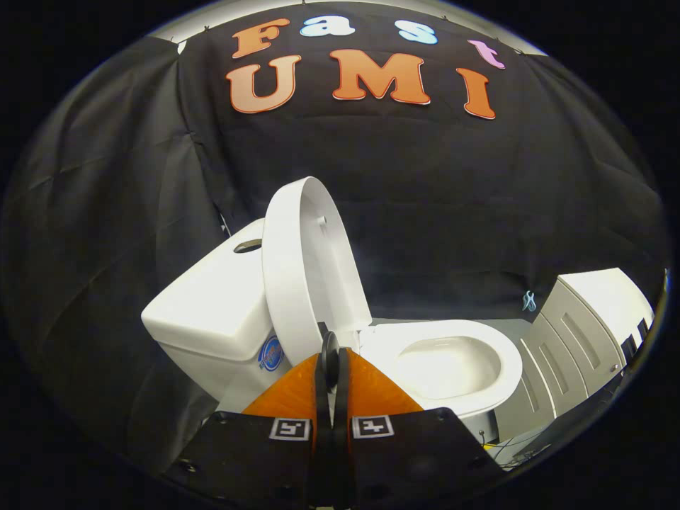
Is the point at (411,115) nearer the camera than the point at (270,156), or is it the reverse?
point at (411,115)

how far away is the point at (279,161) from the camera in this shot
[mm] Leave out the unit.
907

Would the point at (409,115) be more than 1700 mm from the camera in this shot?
No

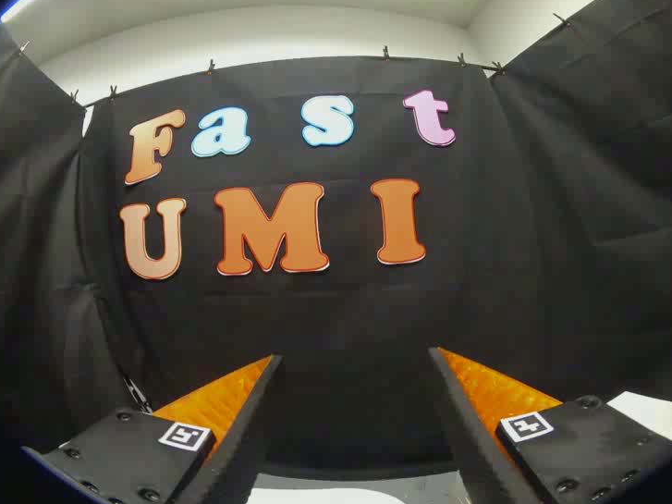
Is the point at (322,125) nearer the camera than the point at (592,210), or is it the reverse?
point at (592,210)

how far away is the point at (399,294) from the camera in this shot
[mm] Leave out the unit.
1000

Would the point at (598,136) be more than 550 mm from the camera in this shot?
Yes

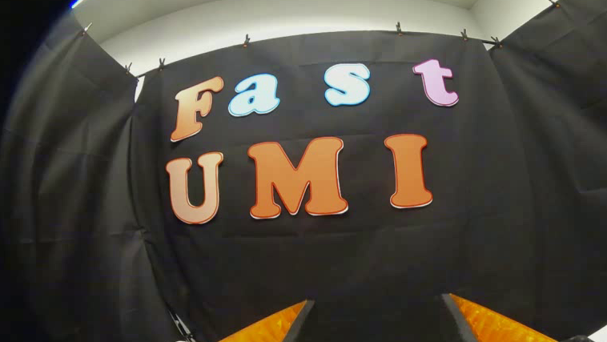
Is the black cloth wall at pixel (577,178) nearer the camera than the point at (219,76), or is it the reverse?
black cloth wall at pixel (577,178)

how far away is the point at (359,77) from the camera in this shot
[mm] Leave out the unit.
1172

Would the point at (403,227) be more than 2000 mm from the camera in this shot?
No

